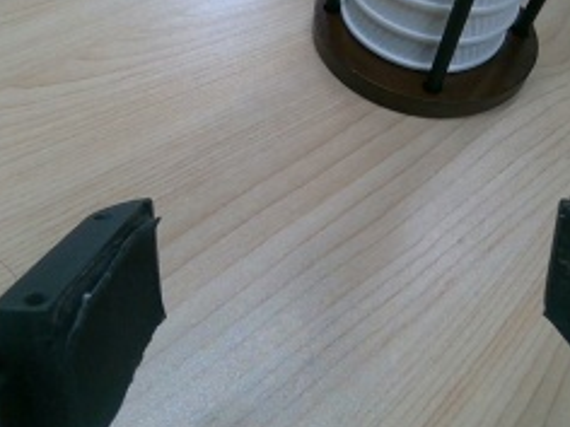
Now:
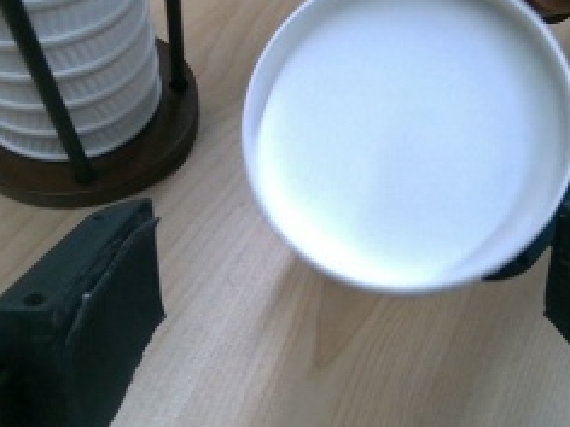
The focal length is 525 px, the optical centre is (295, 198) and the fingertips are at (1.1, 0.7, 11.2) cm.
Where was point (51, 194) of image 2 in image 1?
[400, 93]
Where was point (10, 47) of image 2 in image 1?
out of view
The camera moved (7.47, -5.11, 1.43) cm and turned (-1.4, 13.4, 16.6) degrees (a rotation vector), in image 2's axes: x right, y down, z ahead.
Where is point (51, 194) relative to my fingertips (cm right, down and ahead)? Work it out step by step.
Same point in image 1: (400, 93)
Lens distortion: small
Corrected for the turn = (400, 93) rotated by (1.4, -13.4, -16.6) degrees = (242, 73)
Parallax in x = 242 - 51 = 191 px
Pixels from centre = 242 - 295 = -53 px
Depth = (focal length × move right - pixels from centre × move ahead) / parallax = (525 × 7.47 - (-53) × 1.43) / 191 = (3921.75 - (-75.79)) / 191 = 3997.54 / 191 = 20.9 cm
Right of the camera = (x - centre x) × depth / focal length = (51 - 295) × 20.9 / 525 = -9.7 cm
Down from the camera = (y - centre y) × depth / focal length = (194 - 198) × 20.9 / 525 = -0.2 cm
Offset = (right, down, depth) - fingertips = (-9.7, -0.2, 20.9) - (1.1, 0.7, 11.2) = (-10.8, -0.9, 9.7) cm
Would closing now pinch that exact spot? no
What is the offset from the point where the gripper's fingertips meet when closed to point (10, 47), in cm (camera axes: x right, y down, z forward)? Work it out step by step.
Same point in image 1: out of view, so can't triangulate
Depth ≈ 16.5 cm
Right of the camera = (x - centre x) × depth / focal length = (10 - 295) × 16.5 / 525 = -9.0 cm
Down from the camera = (y - centre y) × depth / focal length = (47 - 198) × 16.5 / 525 = -4.7 cm
Offset = (right, down, depth) - fingertips = (-9.0, -4.7, 16.5) - (1.1, 0.7, 11.2) = (-10.1, -5.4, 5.3) cm
Would closing now pinch that exact spot? no
